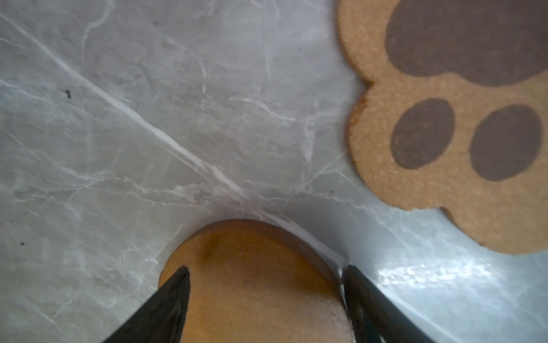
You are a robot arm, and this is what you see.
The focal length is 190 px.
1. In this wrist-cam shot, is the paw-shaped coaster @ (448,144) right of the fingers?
yep
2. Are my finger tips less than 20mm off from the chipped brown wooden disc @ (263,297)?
yep
